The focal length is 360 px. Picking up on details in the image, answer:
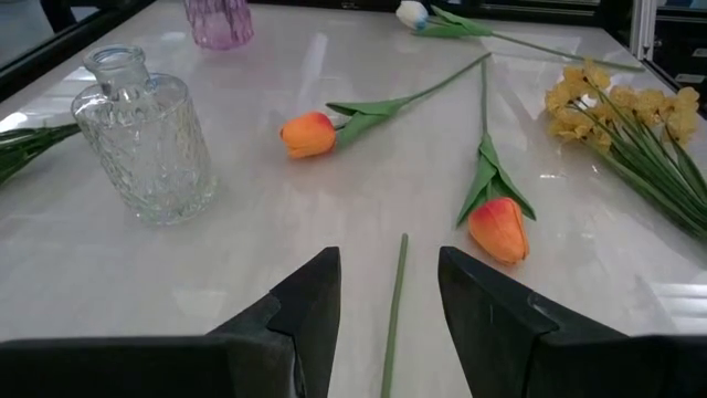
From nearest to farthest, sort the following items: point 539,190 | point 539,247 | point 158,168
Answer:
1. point 158,168
2. point 539,247
3. point 539,190

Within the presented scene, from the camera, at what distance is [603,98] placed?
32.7 centimetres

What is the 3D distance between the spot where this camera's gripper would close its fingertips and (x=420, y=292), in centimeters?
12.1

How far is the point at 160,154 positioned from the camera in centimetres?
21.3

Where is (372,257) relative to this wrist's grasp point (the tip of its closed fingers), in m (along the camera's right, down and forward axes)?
(0.001, 0.017, 0.129)

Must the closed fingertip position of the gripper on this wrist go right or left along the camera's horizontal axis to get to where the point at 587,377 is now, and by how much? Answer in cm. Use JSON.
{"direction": "right", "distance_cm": 2.0}

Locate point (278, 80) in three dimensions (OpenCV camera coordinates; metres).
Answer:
(-0.088, -0.139, 0.404)

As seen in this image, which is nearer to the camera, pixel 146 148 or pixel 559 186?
pixel 146 148

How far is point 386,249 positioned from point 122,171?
0.562ft

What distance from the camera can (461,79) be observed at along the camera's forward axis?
0.427 metres

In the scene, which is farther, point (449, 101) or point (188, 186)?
point (449, 101)

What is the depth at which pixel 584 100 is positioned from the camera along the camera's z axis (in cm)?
33.8

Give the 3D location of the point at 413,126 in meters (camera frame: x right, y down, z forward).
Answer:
(0.056, -0.075, 0.350)

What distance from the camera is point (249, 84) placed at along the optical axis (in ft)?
1.296

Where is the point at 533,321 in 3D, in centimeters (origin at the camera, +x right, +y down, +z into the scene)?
(3.1, 2.1, 6.2)

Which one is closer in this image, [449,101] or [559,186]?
[559,186]

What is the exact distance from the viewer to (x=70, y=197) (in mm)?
264

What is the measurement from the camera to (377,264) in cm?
23.4

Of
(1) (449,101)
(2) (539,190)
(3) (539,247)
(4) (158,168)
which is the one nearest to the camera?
(4) (158,168)

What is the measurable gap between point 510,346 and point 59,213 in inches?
12.00

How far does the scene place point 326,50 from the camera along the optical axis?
470 millimetres

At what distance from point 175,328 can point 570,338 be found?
202 mm

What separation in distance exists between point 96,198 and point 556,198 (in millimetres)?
355

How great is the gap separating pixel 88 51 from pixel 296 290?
1.700ft

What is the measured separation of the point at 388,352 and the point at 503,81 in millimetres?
364

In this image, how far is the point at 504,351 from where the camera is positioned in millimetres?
68

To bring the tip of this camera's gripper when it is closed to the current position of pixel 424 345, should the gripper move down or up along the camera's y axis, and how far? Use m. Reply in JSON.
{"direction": "down", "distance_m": 0.060}
